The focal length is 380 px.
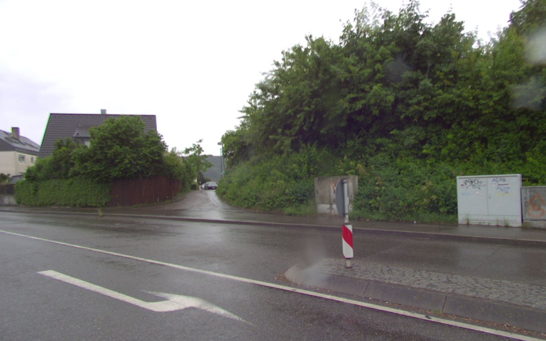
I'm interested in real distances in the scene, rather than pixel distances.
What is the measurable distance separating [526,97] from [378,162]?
583 cm

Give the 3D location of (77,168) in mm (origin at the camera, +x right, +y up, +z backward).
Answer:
(-11739, 97, -23539)

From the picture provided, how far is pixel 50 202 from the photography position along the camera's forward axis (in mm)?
26690

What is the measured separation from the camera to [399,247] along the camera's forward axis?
13.1 meters

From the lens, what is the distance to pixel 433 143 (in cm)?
1511

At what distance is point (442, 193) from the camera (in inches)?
490

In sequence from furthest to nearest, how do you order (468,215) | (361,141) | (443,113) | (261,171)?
(261,171), (361,141), (443,113), (468,215)

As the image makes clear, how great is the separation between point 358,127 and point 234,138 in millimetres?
14070

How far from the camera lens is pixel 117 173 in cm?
2268

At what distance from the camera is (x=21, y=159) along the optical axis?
202 ft

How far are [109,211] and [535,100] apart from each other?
859 inches

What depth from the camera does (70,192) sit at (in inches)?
981

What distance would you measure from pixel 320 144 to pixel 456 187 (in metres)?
8.04

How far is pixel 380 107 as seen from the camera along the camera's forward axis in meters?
15.5

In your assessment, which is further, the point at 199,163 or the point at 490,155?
the point at 199,163

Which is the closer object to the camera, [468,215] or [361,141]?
[468,215]

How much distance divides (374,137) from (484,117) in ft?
15.1

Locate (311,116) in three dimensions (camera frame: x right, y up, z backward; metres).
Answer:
(1.79, 2.37, -16.99)

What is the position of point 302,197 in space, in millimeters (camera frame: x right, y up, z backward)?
(1320, -1138, -16260)

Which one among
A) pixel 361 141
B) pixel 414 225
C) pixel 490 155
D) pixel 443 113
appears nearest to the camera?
pixel 414 225

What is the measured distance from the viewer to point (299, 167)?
18.2 meters

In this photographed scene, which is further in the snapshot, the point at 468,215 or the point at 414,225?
the point at 414,225

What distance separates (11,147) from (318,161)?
2326 inches
